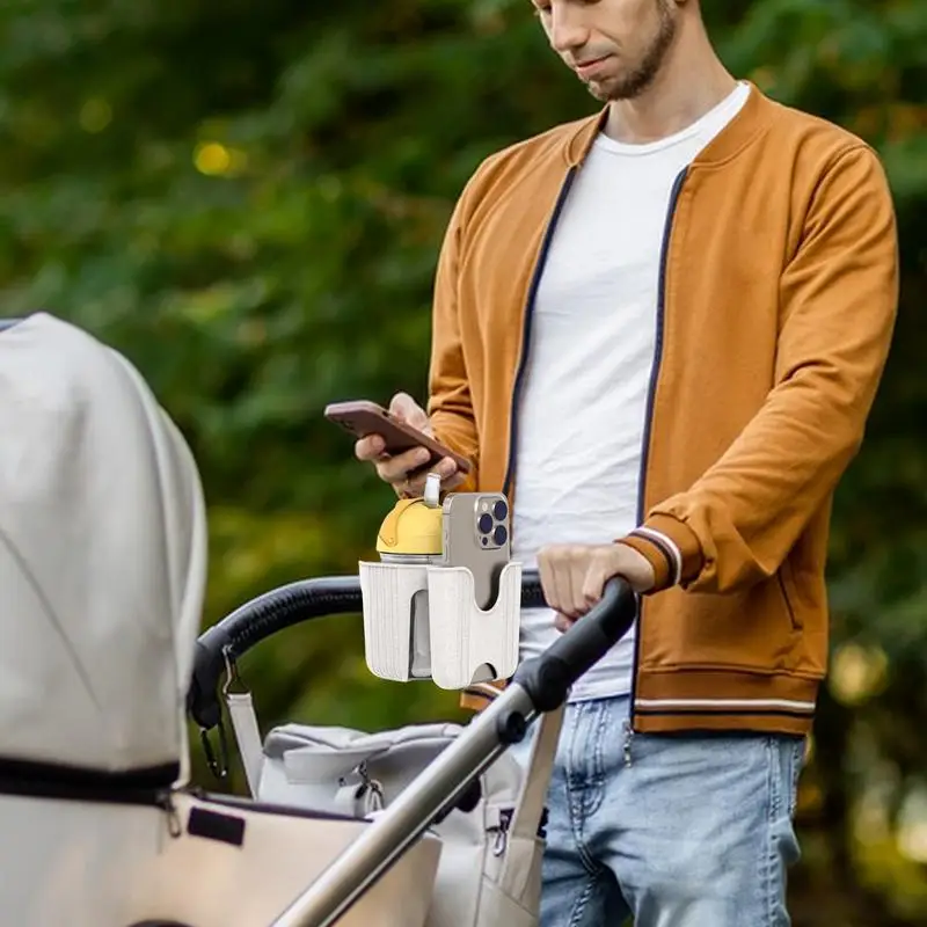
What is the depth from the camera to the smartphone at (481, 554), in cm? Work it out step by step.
Opposite edges: (483, 493), (483, 610)
Physical size across the line of sight ~ 13.7 cm
Size in the image = 610 - 493 = 117 px
Focal length ~ 4740 px
Distance from the camera = focal length * physical size / size in the image = 4740 * 13.7 / 117 = 555.0 cm
